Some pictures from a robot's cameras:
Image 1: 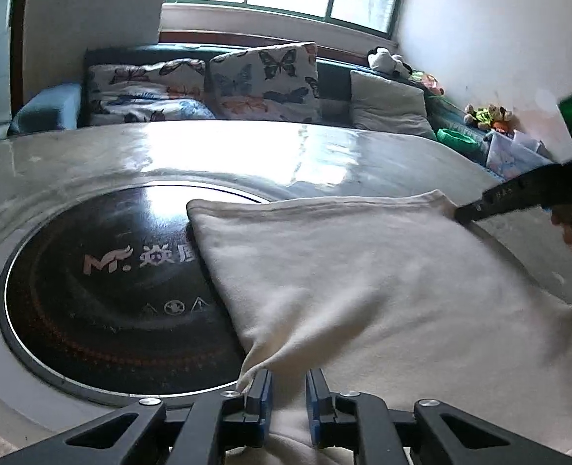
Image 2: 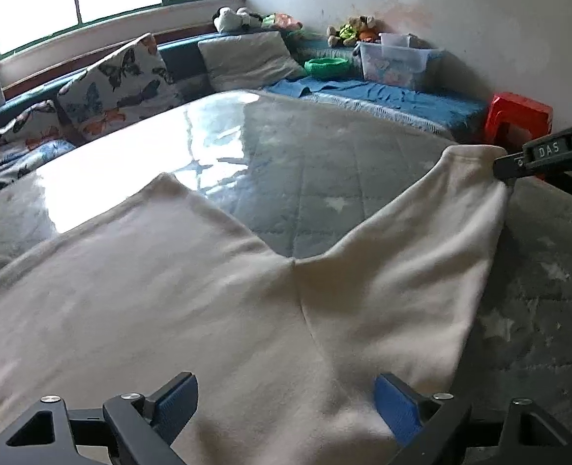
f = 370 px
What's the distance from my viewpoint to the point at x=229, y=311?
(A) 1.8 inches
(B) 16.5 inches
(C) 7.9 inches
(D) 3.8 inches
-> (C)
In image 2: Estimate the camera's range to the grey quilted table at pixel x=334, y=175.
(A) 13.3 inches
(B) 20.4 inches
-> (A)
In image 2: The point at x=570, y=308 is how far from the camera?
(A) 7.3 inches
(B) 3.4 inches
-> (A)
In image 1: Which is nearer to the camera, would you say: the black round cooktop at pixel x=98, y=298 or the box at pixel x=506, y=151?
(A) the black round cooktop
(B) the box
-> (A)
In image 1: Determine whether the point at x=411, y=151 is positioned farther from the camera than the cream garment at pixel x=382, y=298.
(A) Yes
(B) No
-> (A)
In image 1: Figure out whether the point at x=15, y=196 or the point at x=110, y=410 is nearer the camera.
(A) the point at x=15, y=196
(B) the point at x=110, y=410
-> (B)
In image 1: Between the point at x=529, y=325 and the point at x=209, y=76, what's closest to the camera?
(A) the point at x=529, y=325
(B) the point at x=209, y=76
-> (A)
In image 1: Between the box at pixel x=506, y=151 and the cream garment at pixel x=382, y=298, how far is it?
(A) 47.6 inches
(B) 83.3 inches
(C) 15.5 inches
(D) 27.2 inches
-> (B)
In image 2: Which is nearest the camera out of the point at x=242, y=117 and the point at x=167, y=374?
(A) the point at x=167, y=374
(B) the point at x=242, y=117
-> (A)
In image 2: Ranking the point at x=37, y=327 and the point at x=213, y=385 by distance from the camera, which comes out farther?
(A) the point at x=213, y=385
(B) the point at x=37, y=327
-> (B)
